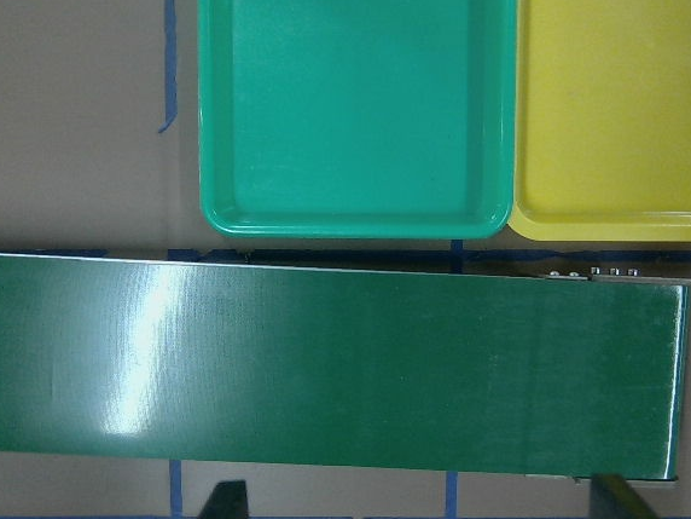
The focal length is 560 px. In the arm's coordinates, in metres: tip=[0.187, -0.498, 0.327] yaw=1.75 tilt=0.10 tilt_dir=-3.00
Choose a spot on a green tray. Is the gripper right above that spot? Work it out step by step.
Green tray: pixel (355, 116)
Spot straight below the gripper: (389, 360)
Offset right in the picture ≈ -0.023 m
Offset up in the picture ≈ 0.197 m
Picture right, in the arm's axes = (cos(yaw), sin(yaw)) = (cos(1.75), sin(1.75)) = (-0.178, 0.984)
Picture up, in the arm's axes = (-sin(yaw), cos(yaw)) = (-0.984, -0.178)
Move = offset right × picture right + offset up × picture up = -0.023 × (-0.178, 0.984) + 0.197 × (-0.984, -0.178) = (-0.190, -0.058) m
Target = tip + move = (0.187, -0.498) + (-0.190, -0.058) = (-0.003, -0.556) m
Length of the move = √((-0.190)² + (-0.058)²) = 0.199 m
Lined up (within 0.02 m)? 0.199 ≥ 0.02, so no
